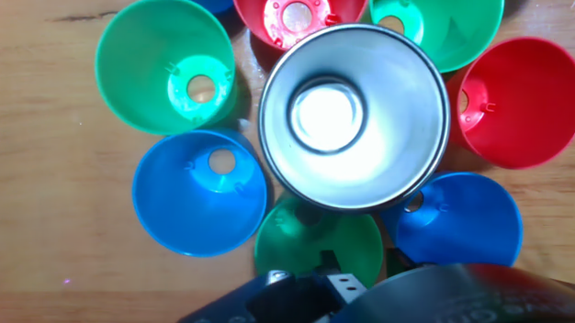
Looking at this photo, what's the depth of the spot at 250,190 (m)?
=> Looks like 0.326 m.
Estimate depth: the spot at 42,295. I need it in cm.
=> Estimated at 34.4 cm.
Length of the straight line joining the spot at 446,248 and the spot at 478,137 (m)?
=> Roughly 0.089 m.
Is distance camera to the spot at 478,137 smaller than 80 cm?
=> Yes.
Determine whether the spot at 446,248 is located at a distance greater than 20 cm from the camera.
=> Yes.
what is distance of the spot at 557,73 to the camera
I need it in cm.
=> Around 24.8 cm.
